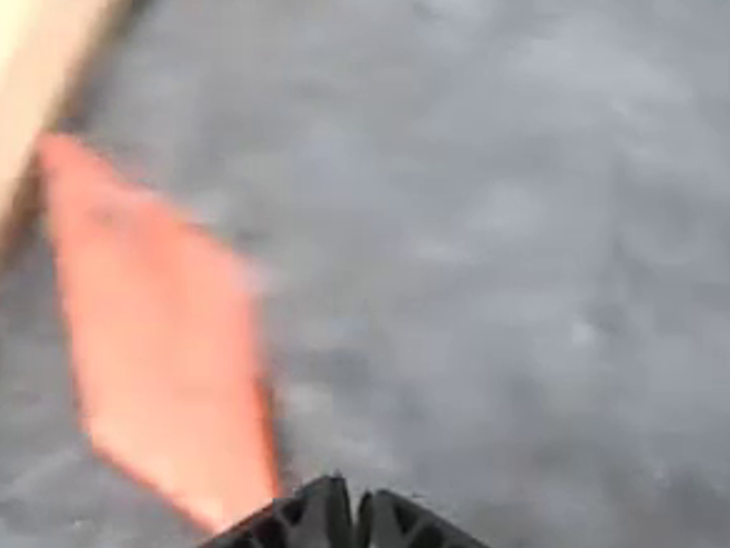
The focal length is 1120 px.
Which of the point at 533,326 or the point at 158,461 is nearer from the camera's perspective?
the point at 158,461

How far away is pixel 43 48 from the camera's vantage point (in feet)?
0.59

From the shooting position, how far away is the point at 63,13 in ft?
0.60

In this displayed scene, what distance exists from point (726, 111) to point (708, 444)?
0.196ft

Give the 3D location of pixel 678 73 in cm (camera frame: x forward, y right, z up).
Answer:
(20.1, 5.6, 3.6)

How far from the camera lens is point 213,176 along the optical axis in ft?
0.61

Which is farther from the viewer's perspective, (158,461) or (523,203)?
(523,203)

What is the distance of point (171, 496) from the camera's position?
0.547 ft

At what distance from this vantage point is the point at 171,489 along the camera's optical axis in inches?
6.56

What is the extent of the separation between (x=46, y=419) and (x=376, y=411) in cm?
5.0

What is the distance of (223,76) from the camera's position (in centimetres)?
18.9

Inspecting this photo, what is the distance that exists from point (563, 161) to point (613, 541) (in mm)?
65

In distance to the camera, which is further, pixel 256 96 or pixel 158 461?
pixel 256 96

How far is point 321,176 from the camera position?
7.39 inches

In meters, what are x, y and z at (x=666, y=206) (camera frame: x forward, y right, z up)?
(0.194, 0.052, 0.012)

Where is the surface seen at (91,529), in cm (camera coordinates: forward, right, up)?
(17.0, -4.1, -3.8)

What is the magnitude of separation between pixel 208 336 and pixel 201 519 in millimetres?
27

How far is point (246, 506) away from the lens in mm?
166

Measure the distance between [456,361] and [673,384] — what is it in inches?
1.48

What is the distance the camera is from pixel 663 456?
0.605 ft
